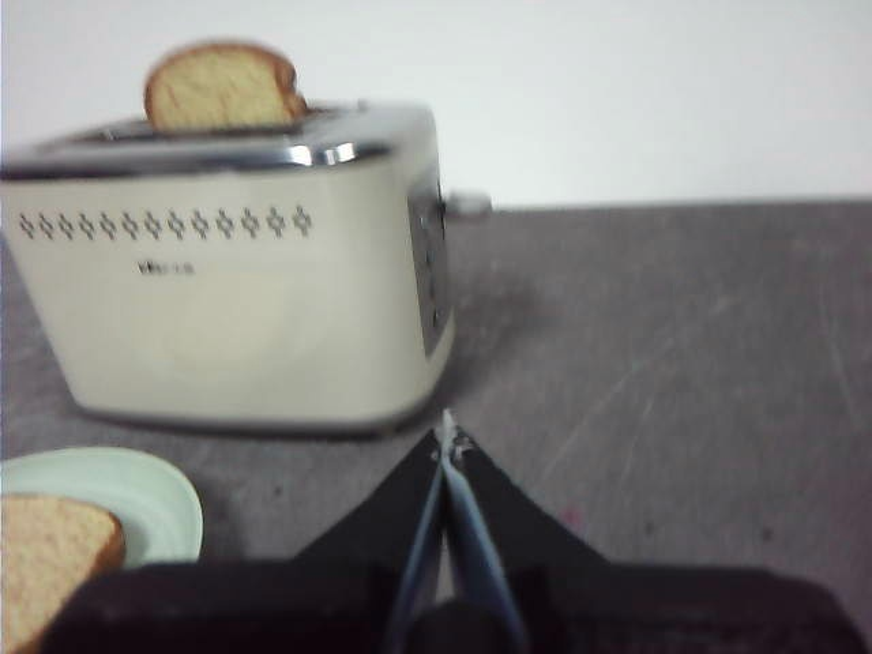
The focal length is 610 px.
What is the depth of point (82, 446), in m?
0.40
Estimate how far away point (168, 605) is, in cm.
5.3
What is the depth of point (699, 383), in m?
0.40
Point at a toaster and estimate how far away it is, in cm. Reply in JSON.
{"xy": [230, 286], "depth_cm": 32.4}
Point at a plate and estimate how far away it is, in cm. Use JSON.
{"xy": [142, 497], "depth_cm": 32.8}
